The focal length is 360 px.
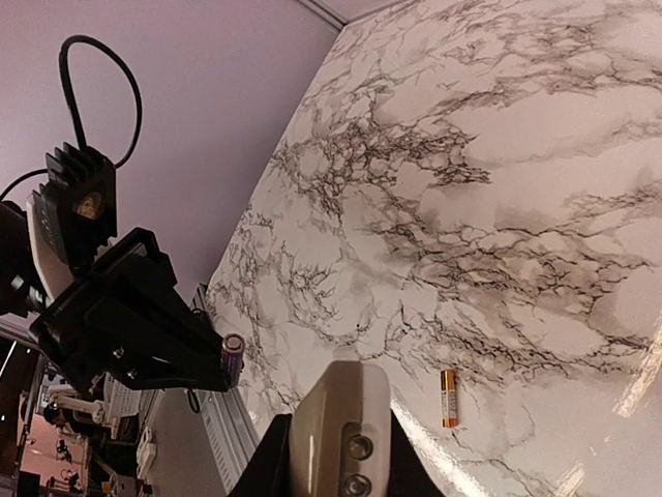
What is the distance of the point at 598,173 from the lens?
0.649 feet

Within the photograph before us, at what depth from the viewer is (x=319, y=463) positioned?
0.059 meters

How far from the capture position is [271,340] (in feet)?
1.550

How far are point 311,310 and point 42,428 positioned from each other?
422.5 centimetres

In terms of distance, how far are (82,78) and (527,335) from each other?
0.834m

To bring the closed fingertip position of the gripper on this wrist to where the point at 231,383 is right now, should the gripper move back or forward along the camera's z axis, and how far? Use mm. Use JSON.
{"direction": "forward", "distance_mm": 71}

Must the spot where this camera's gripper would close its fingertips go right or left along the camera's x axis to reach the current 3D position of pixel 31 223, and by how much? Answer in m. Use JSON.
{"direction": "left", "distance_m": 0.137}

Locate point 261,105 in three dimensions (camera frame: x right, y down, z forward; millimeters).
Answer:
(-141, -322, 766)

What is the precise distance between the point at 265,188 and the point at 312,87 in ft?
0.789

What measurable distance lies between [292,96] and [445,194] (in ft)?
1.952

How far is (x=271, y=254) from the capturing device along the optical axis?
0.565m

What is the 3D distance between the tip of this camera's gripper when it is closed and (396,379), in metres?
0.211

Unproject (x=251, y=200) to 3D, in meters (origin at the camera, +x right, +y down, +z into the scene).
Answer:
(-0.150, -0.096, 0.740)

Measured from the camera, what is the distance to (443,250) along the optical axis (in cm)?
29.8

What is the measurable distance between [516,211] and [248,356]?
417 mm

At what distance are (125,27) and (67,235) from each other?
0.707m

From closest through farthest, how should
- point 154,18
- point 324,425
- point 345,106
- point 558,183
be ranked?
point 324,425 → point 558,183 → point 345,106 → point 154,18

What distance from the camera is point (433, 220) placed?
319mm

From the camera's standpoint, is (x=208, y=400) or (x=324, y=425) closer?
(x=324, y=425)

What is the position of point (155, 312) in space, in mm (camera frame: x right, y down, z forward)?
(-89, 35, 174)

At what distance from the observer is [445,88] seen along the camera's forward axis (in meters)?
0.365

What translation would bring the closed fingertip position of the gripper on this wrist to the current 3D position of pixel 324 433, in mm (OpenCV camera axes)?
(-2, -15, -31)

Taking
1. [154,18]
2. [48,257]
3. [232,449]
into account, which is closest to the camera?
[48,257]

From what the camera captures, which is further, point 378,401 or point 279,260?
point 279,260

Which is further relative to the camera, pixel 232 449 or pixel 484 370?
pixel 232 449

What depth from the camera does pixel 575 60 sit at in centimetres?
23.1

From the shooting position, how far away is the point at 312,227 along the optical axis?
1.615 ft
